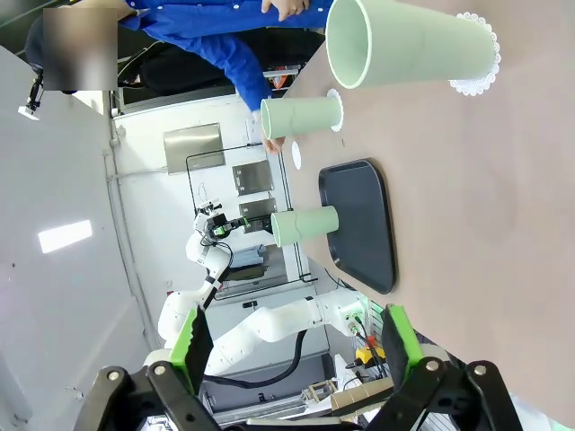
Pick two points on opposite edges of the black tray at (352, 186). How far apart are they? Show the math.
Physical span ≈ 26.4 cm
Edges: (348, 162), (368, 286)
Span in pixels = √((368 - 348)² + (286 - 162)²) = 126 px
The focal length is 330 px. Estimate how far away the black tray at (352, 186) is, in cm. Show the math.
Depth = focal length · physical span / span in pixels = 330 · 26.4 / 126 = 69.1 cm
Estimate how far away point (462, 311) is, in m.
0.399
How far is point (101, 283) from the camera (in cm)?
306.5
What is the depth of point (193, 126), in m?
4.254
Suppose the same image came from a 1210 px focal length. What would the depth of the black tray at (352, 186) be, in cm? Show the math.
Depth = focal length · physical span / span in pixels = 1210 · 26.4 / 126 = 253.5 cm
